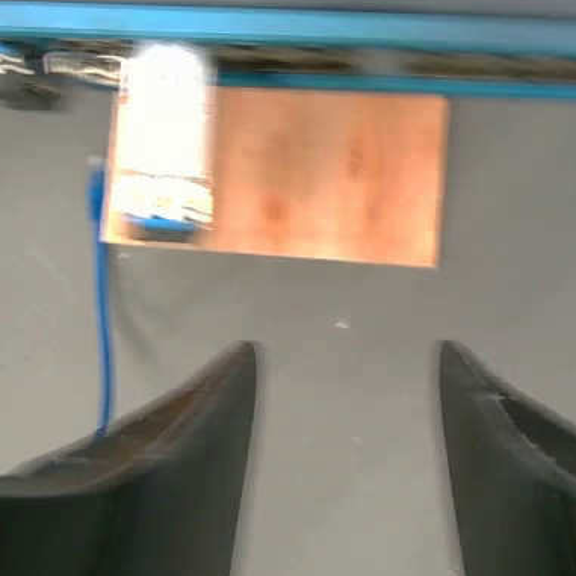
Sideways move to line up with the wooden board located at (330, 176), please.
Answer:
Left by 1.7 centimeters.
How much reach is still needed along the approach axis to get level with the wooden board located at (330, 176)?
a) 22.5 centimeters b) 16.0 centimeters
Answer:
a)
